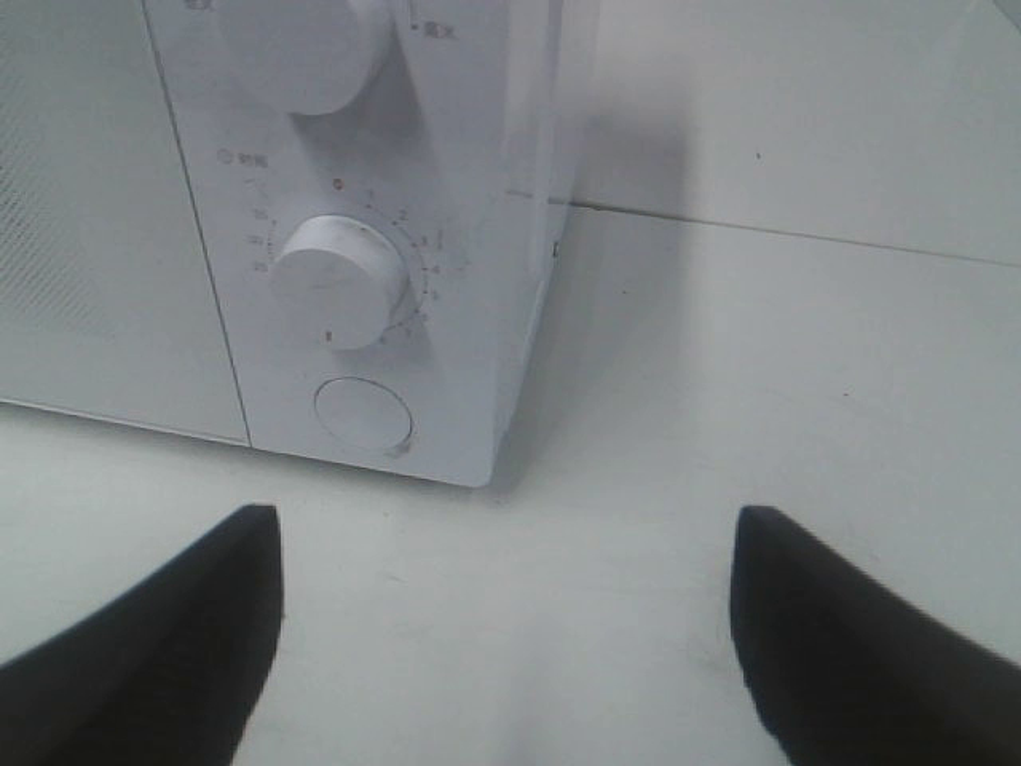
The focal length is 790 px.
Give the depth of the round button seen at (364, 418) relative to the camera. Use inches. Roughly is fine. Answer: 11 in
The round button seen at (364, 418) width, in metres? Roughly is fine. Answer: 0.04 m
